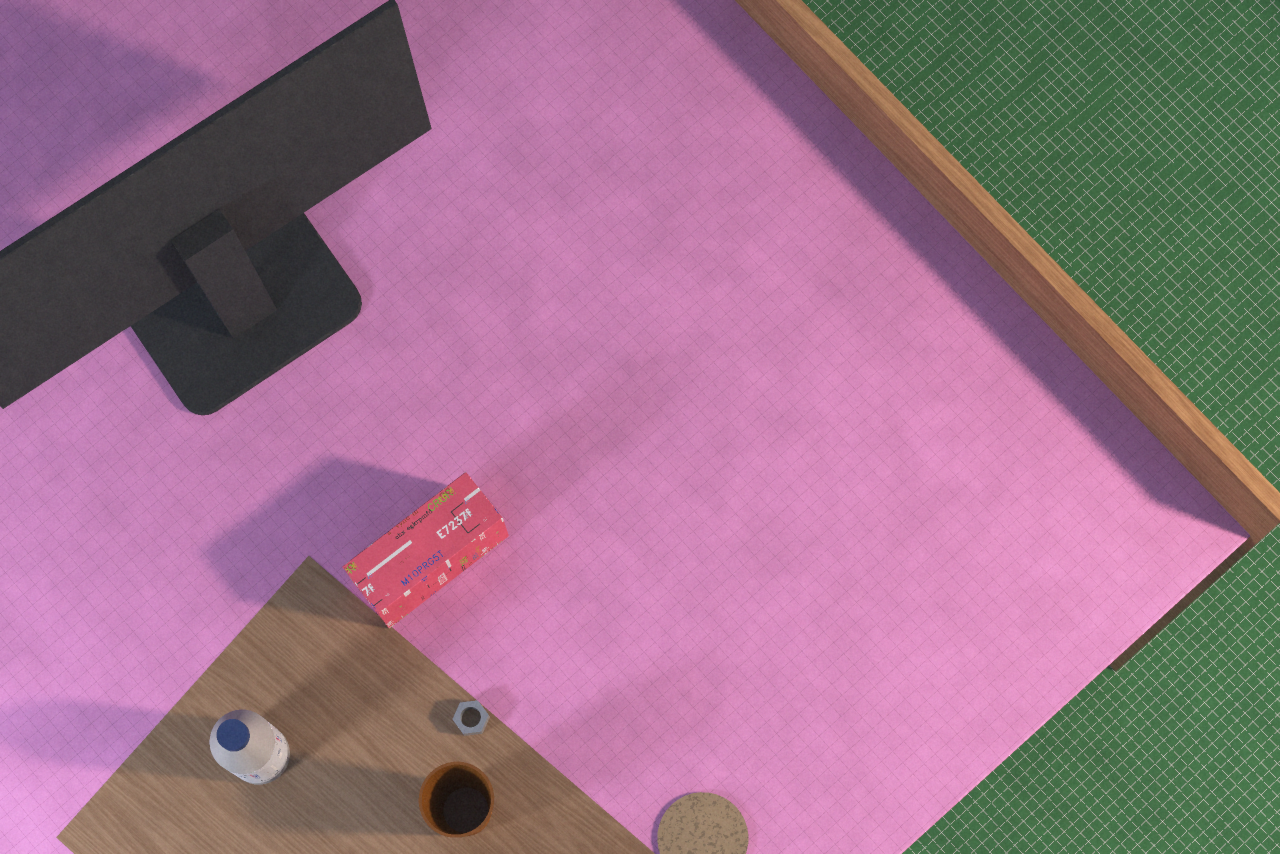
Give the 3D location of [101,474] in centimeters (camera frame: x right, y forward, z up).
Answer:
(-56.5, 267.8, -5.0)

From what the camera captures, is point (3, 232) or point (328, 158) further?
point (3, 232)

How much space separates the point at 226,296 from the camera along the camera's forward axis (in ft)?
8.479

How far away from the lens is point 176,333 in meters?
2.703

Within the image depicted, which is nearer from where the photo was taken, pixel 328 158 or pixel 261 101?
pixel 261 101

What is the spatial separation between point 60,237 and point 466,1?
676 millimetres

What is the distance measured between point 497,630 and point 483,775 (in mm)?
197

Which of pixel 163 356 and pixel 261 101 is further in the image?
pixel 163 356

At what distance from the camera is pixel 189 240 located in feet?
8.017

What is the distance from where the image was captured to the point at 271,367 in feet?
8.833

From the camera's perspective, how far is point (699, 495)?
2.661m

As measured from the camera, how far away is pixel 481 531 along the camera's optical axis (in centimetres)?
256.1

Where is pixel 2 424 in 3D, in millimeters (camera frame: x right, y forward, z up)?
(-672, 2693, 3)

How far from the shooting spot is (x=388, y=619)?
259.4cm

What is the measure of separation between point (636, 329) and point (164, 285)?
50.0 cm

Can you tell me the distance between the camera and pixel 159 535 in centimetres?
266.1

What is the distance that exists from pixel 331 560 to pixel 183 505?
0.549 ft

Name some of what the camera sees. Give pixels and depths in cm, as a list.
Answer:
- nut (466,707): 259.4 cm
- box (427,550): 255.8 cm
